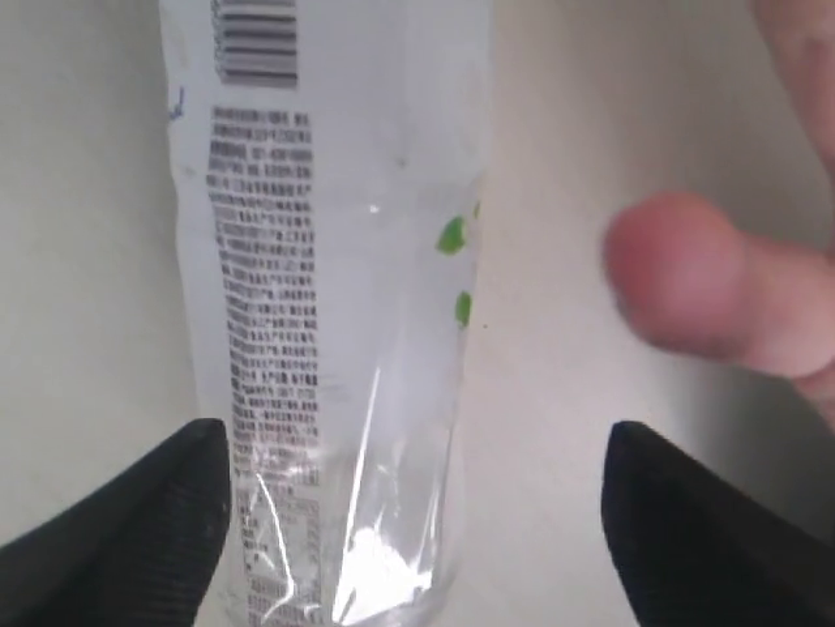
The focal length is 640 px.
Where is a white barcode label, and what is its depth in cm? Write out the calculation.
Pixel: (256, 32)
Edge pixels: (215, 44), (296, 44)
Span in the image = 296 − 215 = 81 px
Actual span ≈ 1.2 cm
Distance = focal length × actual span / span in the image = 640 × 1.2 / 81 = 9.5 cm
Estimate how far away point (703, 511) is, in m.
0.086
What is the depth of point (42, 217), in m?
0.173
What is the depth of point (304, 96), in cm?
10.3
